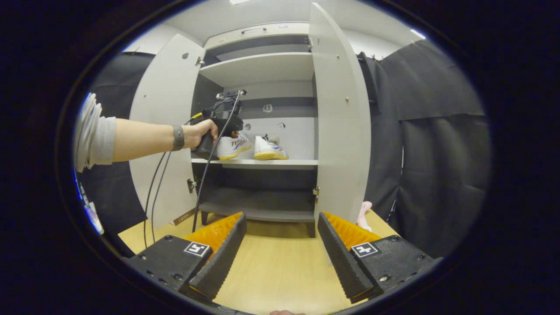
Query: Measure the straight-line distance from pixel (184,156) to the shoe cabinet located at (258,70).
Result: 50.7 cm.
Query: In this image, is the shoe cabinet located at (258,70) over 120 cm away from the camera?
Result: No.
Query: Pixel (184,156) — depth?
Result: 40.7 cm.
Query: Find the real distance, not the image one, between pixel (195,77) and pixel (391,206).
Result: 151.7 cm.
